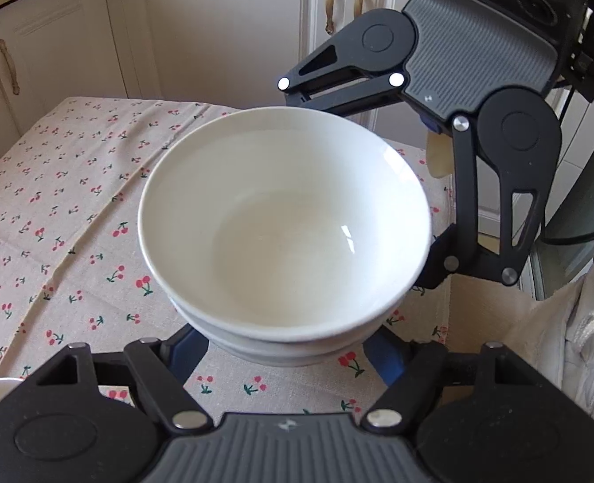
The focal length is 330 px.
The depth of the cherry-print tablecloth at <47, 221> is 26 centimeters.
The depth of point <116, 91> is 81 centimeters.
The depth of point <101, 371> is 8 centimeters.
